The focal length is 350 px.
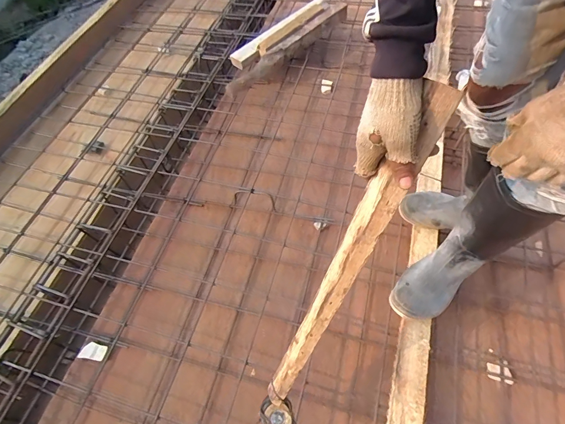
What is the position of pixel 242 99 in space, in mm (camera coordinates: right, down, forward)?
(-151, -426, 1315)

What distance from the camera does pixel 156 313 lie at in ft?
3.06

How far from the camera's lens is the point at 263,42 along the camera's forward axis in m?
1.37

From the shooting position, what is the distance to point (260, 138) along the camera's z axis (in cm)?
126.0

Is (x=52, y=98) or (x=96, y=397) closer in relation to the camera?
(x=96, y=397)

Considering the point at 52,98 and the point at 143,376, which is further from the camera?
the point at 52,98

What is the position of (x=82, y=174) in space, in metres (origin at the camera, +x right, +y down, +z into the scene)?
(-0.675, -0.126, 1.169)

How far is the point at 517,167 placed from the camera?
1.455 ft

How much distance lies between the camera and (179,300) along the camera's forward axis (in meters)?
0.95

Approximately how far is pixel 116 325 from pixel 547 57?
106.1 centimetres

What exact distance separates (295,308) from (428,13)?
734mm

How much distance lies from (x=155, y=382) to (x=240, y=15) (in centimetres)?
163.7

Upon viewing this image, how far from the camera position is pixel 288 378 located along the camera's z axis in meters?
0.62

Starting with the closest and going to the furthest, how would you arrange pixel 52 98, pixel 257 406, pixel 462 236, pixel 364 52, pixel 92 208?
pixel 462 236 < pixel 257 406 < pixel 92 208 < pixel 52 98 < pixel 364 52

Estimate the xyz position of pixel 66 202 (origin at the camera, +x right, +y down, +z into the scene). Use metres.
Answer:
(-0.727, -0.033, 1.163)

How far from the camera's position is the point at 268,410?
2.153 ft

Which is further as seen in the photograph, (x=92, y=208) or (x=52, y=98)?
(x=52, y=98)

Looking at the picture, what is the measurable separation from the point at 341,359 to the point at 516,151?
61.1cm

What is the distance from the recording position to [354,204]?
1.02 meters

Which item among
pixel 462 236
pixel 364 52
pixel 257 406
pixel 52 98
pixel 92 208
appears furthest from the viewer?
pixel 364 52

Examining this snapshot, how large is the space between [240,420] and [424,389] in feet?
1.33

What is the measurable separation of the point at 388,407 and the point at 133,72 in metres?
1.52

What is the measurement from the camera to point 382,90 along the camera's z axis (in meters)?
0.40
